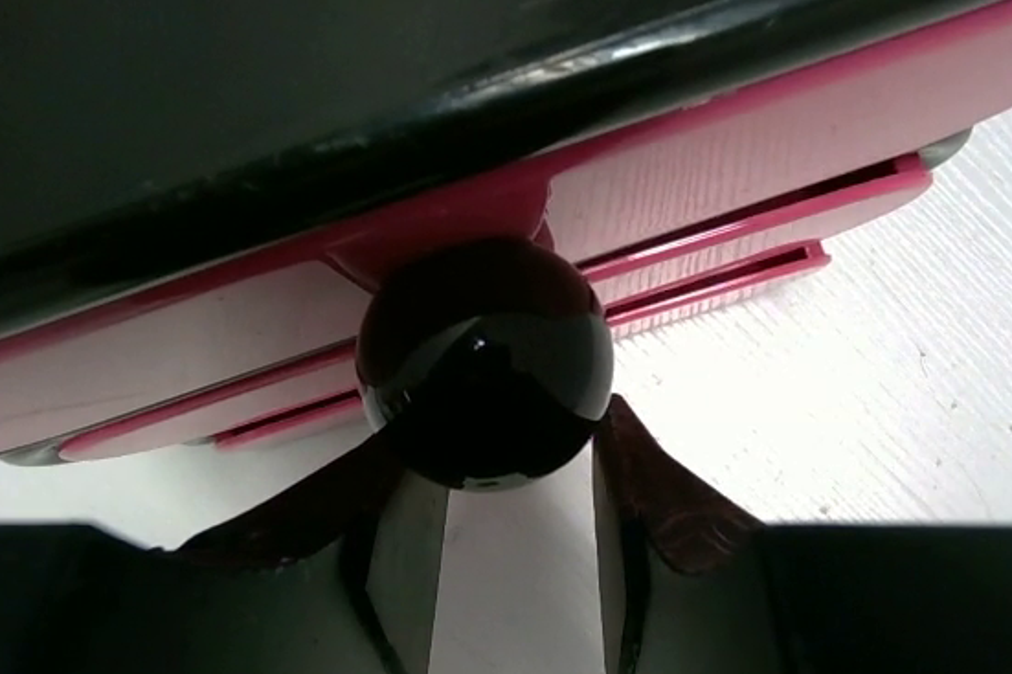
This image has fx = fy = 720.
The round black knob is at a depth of 7.8 centimetres.
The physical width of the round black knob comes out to 3.0 centimetres.
